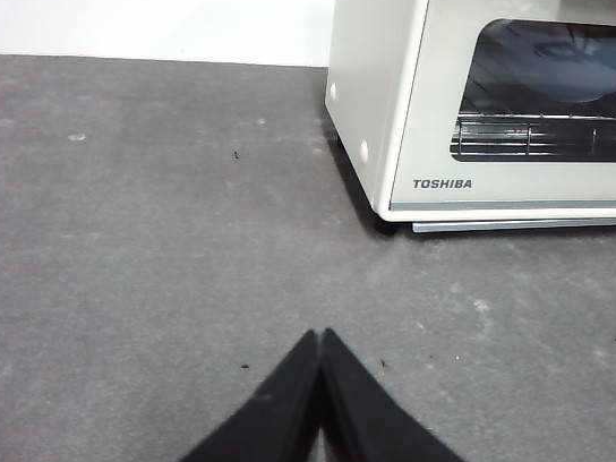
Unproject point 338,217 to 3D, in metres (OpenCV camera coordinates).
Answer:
(0.023, -0.010, 0.396)

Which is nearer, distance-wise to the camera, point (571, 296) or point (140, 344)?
point (140, 344)

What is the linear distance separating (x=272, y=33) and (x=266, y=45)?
18 mm

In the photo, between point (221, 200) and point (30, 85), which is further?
point (30, 85)

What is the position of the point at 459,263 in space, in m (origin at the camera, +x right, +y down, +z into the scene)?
(0.106, 0.023, 0.359)

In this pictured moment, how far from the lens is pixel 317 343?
0.369 ft

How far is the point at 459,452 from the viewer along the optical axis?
0.239 m

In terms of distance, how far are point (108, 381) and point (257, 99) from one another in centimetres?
41.0

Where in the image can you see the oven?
(516,83)

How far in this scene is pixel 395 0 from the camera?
0.293 meters

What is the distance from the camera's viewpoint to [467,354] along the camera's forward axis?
0.949 feet

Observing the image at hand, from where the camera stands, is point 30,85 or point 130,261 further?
point 30,85

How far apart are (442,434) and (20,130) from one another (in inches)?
17.48

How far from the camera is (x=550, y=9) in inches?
10.97

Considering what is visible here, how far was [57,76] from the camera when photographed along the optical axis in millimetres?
605

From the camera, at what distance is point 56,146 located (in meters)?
0.459

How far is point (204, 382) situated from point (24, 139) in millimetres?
326

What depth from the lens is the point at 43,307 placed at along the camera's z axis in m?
0.297
